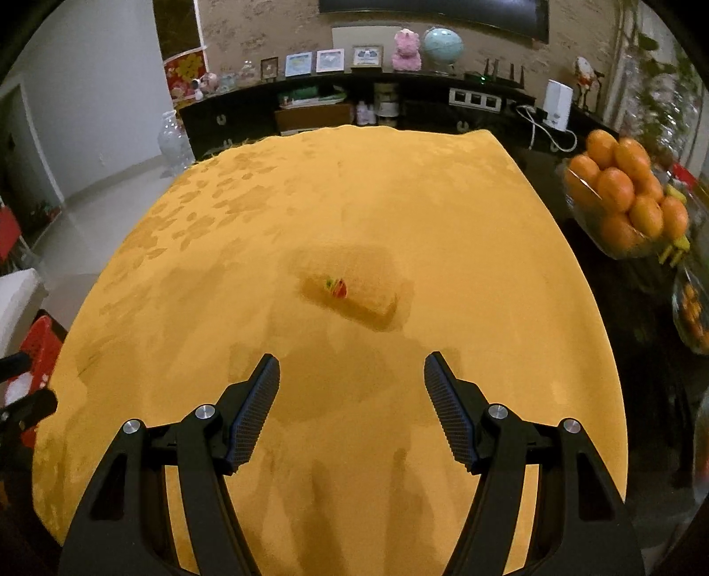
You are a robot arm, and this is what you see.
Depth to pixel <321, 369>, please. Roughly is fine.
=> 17 cm
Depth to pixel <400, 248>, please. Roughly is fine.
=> 23 cm
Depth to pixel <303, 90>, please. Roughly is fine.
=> 100 cm
